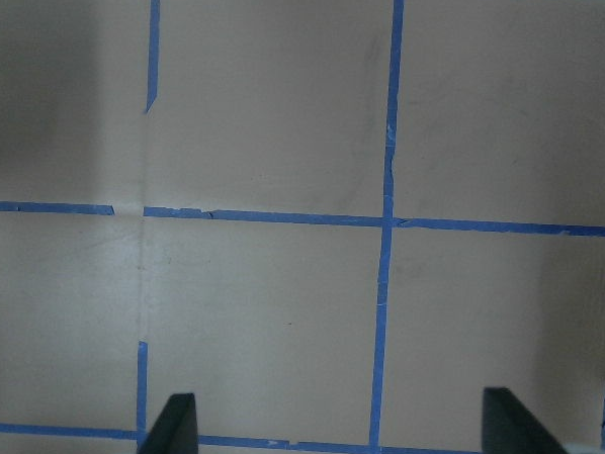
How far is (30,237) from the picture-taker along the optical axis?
488 millimetres

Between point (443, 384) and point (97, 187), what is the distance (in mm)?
408

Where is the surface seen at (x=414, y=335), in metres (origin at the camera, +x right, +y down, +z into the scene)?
(0.114, 0.111, 0.479)

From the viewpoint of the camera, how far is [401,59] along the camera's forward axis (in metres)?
0.466

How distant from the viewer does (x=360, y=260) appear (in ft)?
1.565

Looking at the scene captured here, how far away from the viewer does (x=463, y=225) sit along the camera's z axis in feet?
1.549

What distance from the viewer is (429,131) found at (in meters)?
0.469

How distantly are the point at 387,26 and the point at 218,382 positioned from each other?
399 millimetres

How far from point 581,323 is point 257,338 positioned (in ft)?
1.079

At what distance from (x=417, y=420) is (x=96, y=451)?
34.1 centimetres

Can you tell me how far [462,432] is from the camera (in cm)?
48.3

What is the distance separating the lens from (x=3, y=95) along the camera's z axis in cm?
48.1

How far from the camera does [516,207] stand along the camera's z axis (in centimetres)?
47.0

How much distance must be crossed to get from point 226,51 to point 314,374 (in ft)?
1.116

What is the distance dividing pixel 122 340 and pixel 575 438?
479 millimetres

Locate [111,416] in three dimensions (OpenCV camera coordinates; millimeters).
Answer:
(-202, 200, 495)

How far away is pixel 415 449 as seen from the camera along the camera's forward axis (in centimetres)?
48.6

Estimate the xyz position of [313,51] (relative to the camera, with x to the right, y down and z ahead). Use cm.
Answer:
(1.1, -17.4, 46.8)
